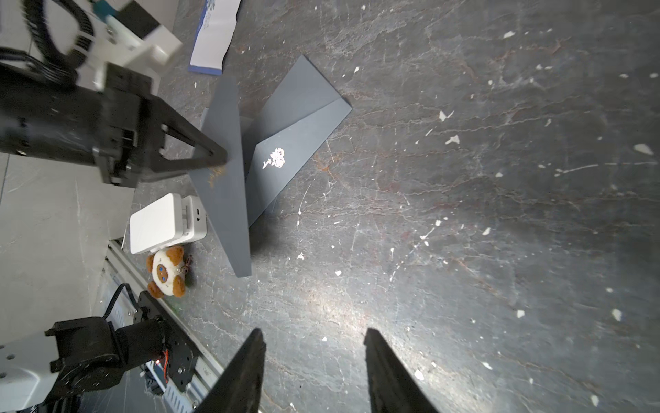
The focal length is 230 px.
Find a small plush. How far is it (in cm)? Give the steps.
Location: (166, 265)
Edge pixels: (150, 272), (187, 271)
Apparent size = sqrt((187 - 150)^2 + (272 - 271)^2) = 37 px
True size: about 5.9 cm
Depth = focal length * true size / apparent size = 230 * 5.9 / 37 = 36.7 cm
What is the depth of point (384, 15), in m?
0.257
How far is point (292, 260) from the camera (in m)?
0.292
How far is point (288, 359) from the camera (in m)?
0.282
